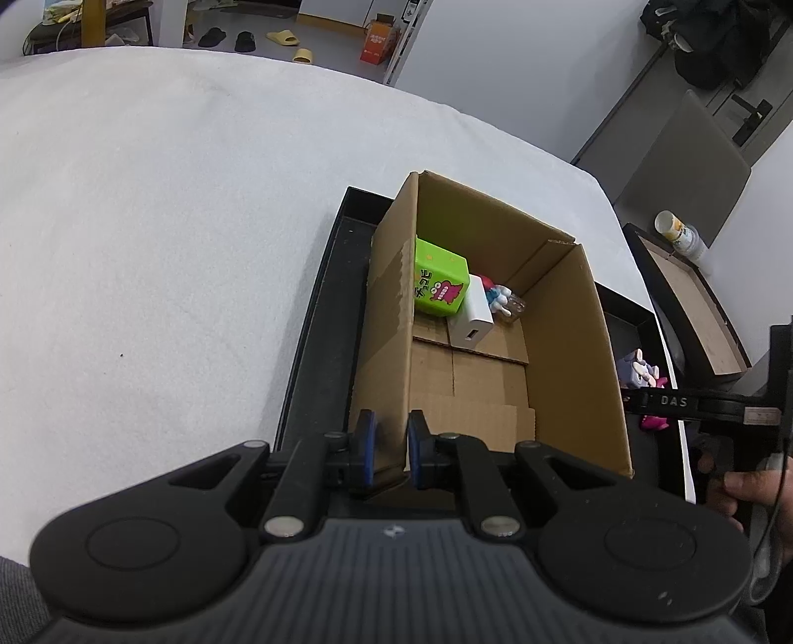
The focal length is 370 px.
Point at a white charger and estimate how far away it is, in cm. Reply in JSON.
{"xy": [469, 325], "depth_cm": 26.8}
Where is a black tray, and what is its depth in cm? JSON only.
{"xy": [326, 356], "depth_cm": 25.3}
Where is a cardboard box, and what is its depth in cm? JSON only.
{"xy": [540, 376], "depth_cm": 28.5}
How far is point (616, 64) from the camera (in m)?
1.040
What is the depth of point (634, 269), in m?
0.515
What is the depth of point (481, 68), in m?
1.204
